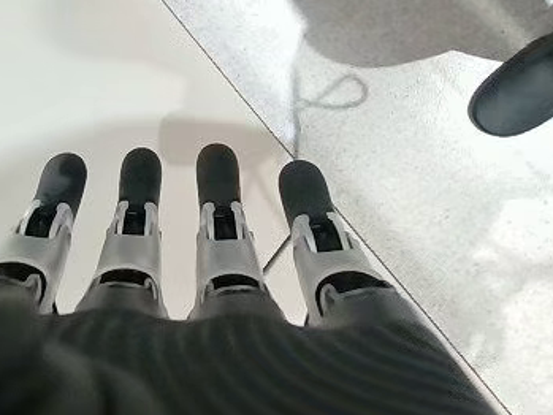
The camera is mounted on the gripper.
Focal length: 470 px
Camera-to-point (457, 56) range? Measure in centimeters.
50.1 cm.
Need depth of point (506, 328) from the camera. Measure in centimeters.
53.2 cm.
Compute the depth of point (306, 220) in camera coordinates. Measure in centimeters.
12.1 cm.
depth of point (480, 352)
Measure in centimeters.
54.0 cm.
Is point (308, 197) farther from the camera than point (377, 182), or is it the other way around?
Point (377, 182).
